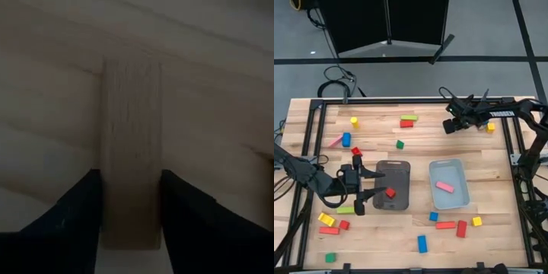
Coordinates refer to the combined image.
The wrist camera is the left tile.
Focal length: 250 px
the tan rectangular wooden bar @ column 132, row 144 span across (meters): 0.024
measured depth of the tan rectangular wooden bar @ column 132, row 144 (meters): 0.097
